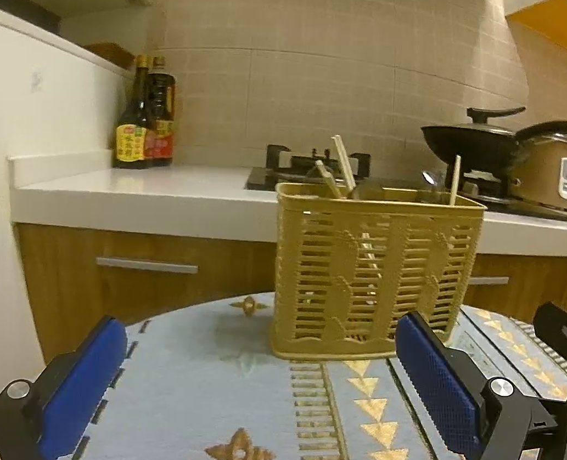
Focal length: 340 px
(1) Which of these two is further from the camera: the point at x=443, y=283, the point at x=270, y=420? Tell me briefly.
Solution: The point at x=443, y=283 is the farther one.
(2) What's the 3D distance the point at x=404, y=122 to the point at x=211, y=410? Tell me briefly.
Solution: Looks like 98.7 centimeters.
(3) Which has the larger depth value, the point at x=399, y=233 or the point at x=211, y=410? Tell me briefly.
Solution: The point at x=399, y=233 is the more distant one.
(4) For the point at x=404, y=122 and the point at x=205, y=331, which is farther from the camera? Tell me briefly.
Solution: Farther: the point at x=404, y=122
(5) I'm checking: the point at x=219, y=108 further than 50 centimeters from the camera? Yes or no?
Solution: yes
